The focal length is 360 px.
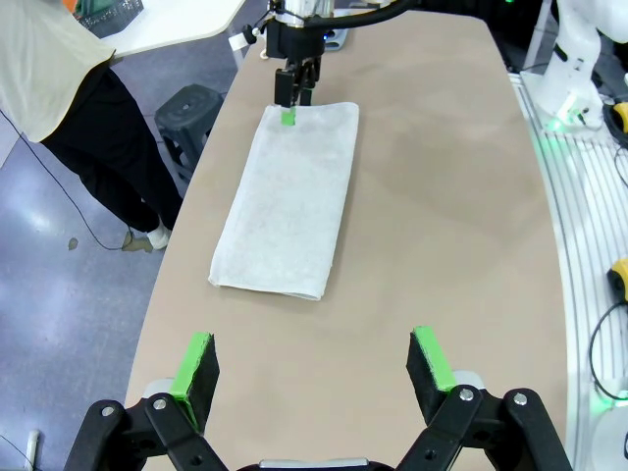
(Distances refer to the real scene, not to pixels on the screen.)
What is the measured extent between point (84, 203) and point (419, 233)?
2031 mm

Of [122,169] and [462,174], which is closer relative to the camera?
[462,174]

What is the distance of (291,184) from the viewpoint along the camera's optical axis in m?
0.548

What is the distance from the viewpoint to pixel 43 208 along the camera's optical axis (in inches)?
73.85

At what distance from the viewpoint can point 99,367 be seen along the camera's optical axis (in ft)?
4.459

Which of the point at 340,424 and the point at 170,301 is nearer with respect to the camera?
the point at 340,424

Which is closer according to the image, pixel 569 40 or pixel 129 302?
pixel 569 40

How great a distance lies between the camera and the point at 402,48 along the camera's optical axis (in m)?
0.699

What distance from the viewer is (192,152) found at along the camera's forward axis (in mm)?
1476

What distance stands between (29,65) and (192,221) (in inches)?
24.12

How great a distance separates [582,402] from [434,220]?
431 millimetres

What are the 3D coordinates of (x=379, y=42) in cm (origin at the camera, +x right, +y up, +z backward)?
(15.2, 45.7, -71.7)

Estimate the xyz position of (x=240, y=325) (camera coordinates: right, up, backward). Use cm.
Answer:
(-9.5, -10.9, -45.8)

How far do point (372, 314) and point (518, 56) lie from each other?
2.529 meters

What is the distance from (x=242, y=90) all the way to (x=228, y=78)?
5.609 ft

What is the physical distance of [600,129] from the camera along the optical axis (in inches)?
26.74

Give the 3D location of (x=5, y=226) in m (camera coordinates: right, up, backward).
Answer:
(-2.230, 0.122, -1.887)

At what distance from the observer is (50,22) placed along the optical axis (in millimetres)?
550

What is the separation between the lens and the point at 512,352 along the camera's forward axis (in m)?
0.391

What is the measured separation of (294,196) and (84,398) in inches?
58.95

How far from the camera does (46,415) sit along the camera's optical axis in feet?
4.132

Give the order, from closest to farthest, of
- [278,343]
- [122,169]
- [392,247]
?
[278,343] → [392,247] → [122,169]

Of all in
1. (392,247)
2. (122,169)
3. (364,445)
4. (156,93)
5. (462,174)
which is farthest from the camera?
(156,93)
